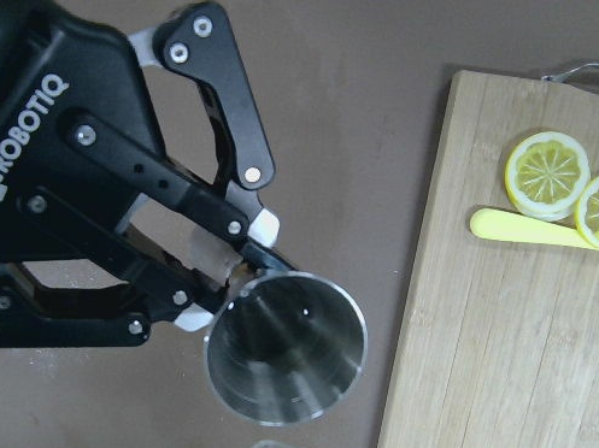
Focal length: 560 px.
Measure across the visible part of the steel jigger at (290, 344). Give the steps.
True size ≈ 4.8 cm
Endpoints: (230, 407), (343, 289)
Size in the image = √((343 - 230)² + (407 - 289)²) = 163 px
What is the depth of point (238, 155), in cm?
18.3
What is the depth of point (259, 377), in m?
0.183
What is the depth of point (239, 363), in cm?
18.4
